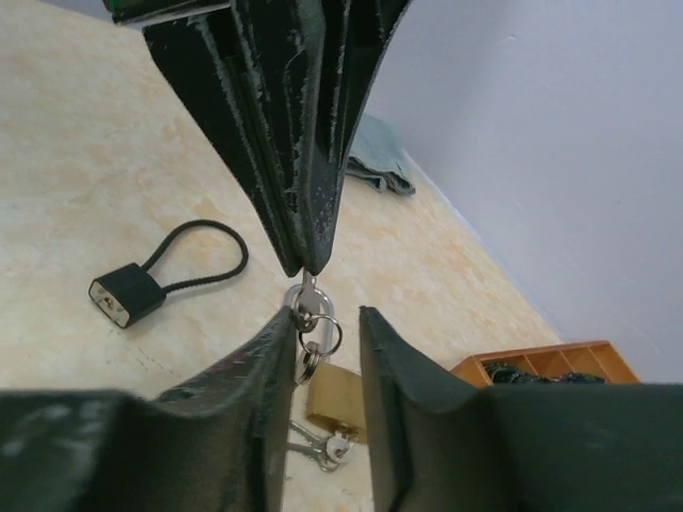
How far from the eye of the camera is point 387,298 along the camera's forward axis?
17.36 inches

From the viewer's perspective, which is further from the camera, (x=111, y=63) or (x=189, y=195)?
(x=111, y=63)

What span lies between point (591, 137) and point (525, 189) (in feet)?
0.366

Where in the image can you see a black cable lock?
(127, 293)

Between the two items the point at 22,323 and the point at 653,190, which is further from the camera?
the point at 653,190

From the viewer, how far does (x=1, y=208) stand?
26.7 cm

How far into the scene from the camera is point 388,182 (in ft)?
2.021

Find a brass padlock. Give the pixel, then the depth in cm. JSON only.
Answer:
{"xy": [335, 400], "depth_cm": 29.3}

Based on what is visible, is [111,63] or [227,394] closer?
[227,394]

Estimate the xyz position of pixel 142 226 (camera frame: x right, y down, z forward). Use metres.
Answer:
(-0.154, -0.025, 0.321)

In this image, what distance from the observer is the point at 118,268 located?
265 millimetres

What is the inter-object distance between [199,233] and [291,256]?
0.796 ft

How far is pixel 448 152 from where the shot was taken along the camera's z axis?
0.722m

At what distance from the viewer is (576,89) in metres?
0.584

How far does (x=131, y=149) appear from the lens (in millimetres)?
373

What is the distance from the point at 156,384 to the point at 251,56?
21.3 centimetres

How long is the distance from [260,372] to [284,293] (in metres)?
0.275

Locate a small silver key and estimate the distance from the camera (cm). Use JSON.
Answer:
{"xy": [306, 289], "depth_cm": 13.6}

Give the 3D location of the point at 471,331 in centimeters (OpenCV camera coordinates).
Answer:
(15.3, 8.4, 49.1)

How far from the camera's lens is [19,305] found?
0.770ft
